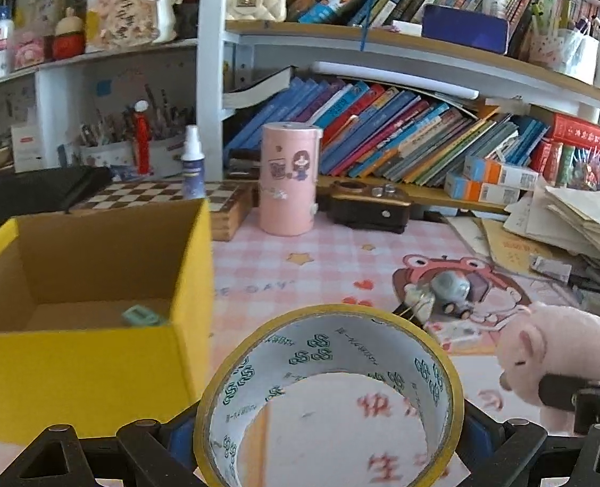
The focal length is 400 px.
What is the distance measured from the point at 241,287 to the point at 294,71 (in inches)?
16.73

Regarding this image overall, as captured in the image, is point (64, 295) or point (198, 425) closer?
point (198, 425)

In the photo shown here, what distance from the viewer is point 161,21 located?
22.06 inches

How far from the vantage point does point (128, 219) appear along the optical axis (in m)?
0.38

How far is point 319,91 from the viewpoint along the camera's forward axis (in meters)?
0.69

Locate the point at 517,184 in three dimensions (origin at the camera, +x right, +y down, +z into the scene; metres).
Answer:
(0.412, -0.127, 0.678)

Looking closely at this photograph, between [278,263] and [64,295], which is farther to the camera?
[278,263]

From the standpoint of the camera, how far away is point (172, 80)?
864 mm

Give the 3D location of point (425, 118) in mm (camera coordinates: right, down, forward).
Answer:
(228, -241, 693)

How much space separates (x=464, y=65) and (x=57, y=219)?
0.72 m

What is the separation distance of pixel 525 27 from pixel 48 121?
99.5 cm

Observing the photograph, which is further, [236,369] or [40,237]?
[40,237]

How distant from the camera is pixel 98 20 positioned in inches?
23.36

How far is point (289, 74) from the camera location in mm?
643

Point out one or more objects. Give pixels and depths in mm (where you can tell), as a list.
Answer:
- toy car [450,290]: 399 mm
- pink cylinder [290,186]: 559 mm
- yellow box [67,322]
- worktop [311,268]: 504 mm

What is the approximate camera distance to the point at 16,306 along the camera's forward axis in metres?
0.36

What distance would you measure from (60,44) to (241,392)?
0.82 m

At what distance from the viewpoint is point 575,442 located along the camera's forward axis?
7.0 centimetres
